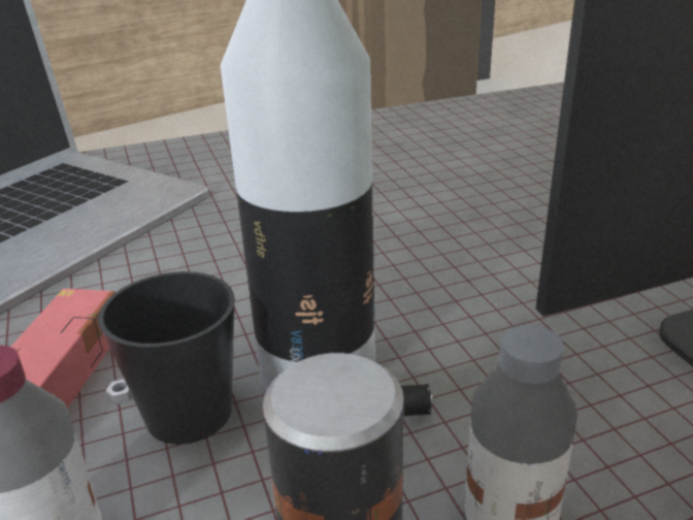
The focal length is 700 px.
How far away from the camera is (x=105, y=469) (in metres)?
0.455

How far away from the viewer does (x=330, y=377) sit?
33.7 centimetres

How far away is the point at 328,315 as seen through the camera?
0.459 metres

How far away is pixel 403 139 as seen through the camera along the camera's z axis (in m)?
0.940

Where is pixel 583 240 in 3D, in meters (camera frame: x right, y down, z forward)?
(0.125, -0.010, 0.362)

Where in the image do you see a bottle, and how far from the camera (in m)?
[14, 444], 0.334 m

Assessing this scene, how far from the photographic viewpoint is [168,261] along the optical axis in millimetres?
681

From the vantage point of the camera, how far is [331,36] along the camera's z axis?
38.4cm

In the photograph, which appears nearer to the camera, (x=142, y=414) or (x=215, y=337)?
(x=215, y=337)

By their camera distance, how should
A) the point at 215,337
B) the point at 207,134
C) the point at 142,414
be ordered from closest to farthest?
the point at 215,337 < the point at 142,414 < the point at 207,134

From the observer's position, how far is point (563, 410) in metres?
0.337

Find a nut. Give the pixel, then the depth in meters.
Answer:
(119,392), 0.506 meters

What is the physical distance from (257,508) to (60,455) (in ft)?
0.409

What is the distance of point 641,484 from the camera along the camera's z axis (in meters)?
0.424

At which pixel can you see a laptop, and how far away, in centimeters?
(11,172), 83.4 centimeters

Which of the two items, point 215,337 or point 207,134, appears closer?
point 215,337

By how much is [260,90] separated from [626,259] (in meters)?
0.223

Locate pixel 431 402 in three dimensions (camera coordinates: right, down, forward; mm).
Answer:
(58, 97, 473)

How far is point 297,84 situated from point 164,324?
0.681 feet

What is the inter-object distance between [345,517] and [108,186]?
0.587 m
